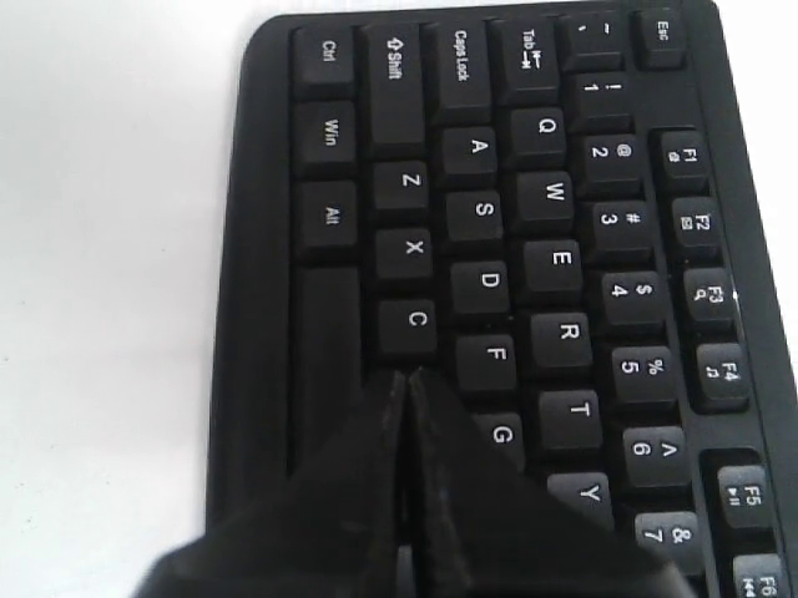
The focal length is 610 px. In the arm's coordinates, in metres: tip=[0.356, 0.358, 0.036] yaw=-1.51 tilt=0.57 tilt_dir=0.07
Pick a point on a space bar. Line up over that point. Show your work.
Space bar: pixel (327, 361)
Going straight down, the gripper lands at: (402, 438)
Gap right in the image ≈ -0.019 m
Gap up in the image ≈ 0.018 m
Image right, in the arm's axes = (cos(yaw), sin(yaw)) = (cos(-1.51), sin(-1.51)) = (0.061, -0.998)
Image up, in the arm's axes = (-sin(yaw), cos(yaw)) = (0.998, 0.061)
Move = gap right * image right + gap up * image up = -0.019 * (0.061, -0.998) + 0.018 * (0.998, 0.061) = (0.017, 0.020) m
New position = tip + move = (0.356, 0.358) + (0.017, 0.020) = (0.373, 0.378) m
Length of the move = sqrt(0.017^2 + 0.020^2) = 0.026 m
Lined up to begin with (within 0.02 m)? 0.026 >= 0.02, so no
